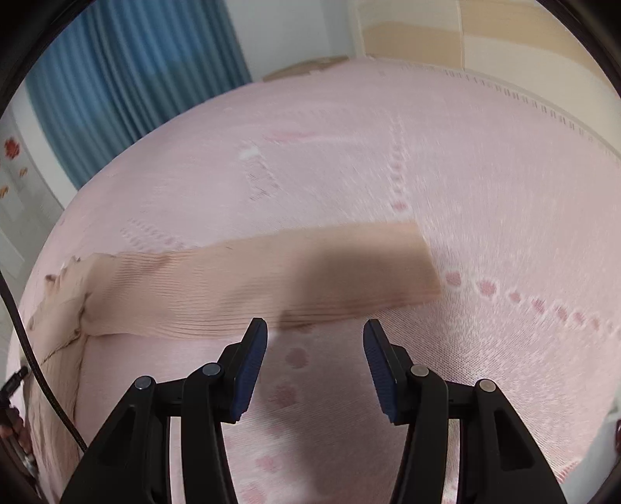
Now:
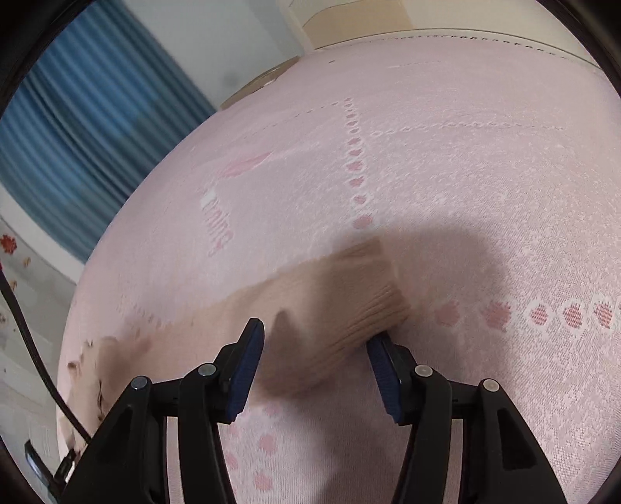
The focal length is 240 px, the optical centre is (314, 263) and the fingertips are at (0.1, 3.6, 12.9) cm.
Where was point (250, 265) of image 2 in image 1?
[296, 214]
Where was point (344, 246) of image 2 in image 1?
[384, 218]
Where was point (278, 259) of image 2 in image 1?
[324, 214]
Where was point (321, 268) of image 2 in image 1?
[366, 230]
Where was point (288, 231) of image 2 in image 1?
[334, 196]
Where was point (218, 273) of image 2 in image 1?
[260, 214]
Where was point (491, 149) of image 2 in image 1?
[501, 186]
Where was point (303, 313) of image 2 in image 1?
[346, 264]
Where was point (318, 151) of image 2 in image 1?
[364, 145]
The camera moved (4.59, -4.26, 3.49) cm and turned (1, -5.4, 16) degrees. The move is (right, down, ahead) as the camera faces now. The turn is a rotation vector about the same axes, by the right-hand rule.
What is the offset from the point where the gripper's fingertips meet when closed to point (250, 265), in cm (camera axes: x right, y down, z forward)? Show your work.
In image 1: (296, 214)
Lens distortion: small
Without the rotation = (296, 214) rotated by (-1, 5.4, -16) degrees = (306, 222)
Shift in x = 306 − 250 = 56 px
Pixels from centre = 306 − 314 = -8 px
Depth = (focal length × move right − pixels from centre × move ahead) ÷ shift = (240 × 4.59 − (-8) × 3.49) ÷ 56 = (1101.6 − (-27.92)) ÷ 56 = 1129.52 ÷ 56 = 20.2 cm
Right of the camera = (x − centre x) × depth ÷ focal length = (250 − 314) × 20.2 ÷ 240 = -5.4 cm
Down from the camera = (y − centre y) × depth ÷ focal length = (265 − 263) × 20.2 ÷ 240 = 0.2 cm
From the fingertips = (right, down, depth) − fingertips = (-5.4, 0.2, 20.2) − (0.1, 3.6, 12.9) = (-5.5, -3.4, 7.3) cm
Would the fingertips close on that exact spot? no
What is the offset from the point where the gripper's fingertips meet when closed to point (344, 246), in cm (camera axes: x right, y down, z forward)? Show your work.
In image 1: (384, 218)
Lens distortion: small
Without the rotation = (384, 218) rotated by (-1, 5.4, -16) degrees = (394, 200)
Shift in x = 394 − 344 = 50 px
Pixels from centre = 394 − 314 = 80 px
Depth = (focal length × move right − pixels from centre × move ahead) ÷ shift = (240 × 4.59 − 80 × 3.49) ÷ 50 = (1101.6 − 279.2) ÷ 50 = 822.4 ÷ 50 = 16.4 cm
Right of the camera = (x − centre x) × depth ÷ focal length = (344 − 314) × 16.4 ÷ 240 = 2.0 cm
Down from the camera = (y − centre y) × depth ÷ focal length = (246 − 263) × 16.4 ÷ 240 = -1.2 cm
From the fingertips = (right, down, depth) − fingertips = (2.0, -1.2, 16.4) − (0.1, 3.6, 12.9) = (1.9, -4.8, 3.5) cm
Would the fingertips close on that exact spot? no
